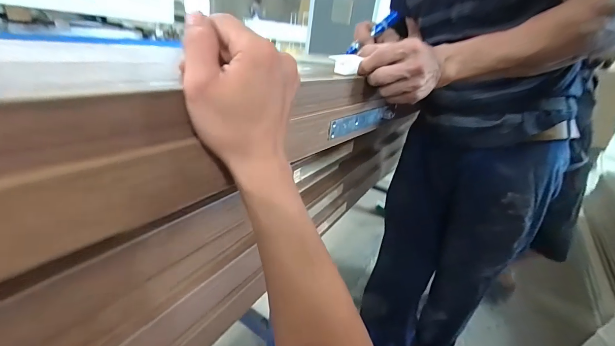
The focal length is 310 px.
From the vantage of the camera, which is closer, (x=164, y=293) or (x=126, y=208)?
(x=126, y=208)

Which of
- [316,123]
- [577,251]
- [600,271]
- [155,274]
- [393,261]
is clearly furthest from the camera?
[577,251]

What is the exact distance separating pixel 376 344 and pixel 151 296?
729 millimetres

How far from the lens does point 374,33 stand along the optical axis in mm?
563

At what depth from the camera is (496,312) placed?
3.953 ft

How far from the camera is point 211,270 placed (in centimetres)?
38.5

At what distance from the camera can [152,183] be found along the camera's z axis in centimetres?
21.2

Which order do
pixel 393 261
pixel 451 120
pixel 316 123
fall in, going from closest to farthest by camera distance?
pixel 316 123, pixel 451 120, pixel 393 261

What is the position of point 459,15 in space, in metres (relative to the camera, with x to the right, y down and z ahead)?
(0.277, -0.287, 0.567)

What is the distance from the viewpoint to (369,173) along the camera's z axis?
2.990ft

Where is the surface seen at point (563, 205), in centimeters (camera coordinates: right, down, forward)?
(74.1, 9.3, 90.1)

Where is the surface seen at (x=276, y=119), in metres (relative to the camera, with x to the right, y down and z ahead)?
(-0.023, -0.040, 0.235)

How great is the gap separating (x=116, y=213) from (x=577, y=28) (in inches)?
23.91

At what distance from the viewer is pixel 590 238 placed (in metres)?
1.677

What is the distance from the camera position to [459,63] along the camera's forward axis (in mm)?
467

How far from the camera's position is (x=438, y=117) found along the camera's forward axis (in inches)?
25.75

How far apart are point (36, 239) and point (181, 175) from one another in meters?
0.089

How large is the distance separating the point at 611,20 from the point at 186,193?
0.573 meters

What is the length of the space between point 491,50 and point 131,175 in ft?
1.677

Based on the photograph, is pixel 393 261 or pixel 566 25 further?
pixel 393 261

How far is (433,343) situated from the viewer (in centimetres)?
91.5

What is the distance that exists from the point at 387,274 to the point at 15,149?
819 millimetres

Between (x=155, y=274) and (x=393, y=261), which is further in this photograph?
(x=393, y=261)
